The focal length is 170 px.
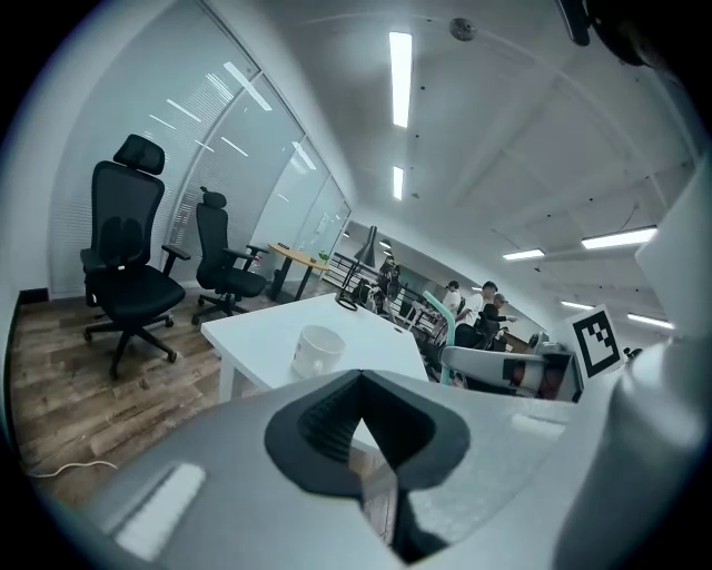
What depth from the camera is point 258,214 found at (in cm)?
192.4

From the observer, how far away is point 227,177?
1.29 metres

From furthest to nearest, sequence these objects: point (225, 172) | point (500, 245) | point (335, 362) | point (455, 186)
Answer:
point (500, 245) → point (455, 186) → point (225, 172) → point (335, 362)

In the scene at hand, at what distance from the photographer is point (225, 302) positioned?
1.30m

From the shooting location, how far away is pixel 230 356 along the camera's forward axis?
267 millimetres

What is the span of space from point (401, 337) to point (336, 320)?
382mm

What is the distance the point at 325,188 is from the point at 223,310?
9.118ft

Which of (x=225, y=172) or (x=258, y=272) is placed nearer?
(x=225, y=172)

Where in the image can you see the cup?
[319,349]

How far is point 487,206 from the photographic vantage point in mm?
3015

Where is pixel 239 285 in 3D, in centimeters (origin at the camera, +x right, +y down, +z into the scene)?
(-92.2, -0.8, 115.8)

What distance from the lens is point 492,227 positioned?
3.50 meters

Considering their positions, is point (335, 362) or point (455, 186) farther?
point (455, 186)

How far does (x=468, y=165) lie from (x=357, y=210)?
10.201 feet

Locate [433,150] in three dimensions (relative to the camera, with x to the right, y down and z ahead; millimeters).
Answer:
(1413, -2543, 2482)

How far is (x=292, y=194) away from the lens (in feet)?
7.48

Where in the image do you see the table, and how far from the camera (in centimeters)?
(261, 330), 39.3 centimeters

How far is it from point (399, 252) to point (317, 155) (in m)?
3.27

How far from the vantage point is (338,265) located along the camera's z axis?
5.09 metres
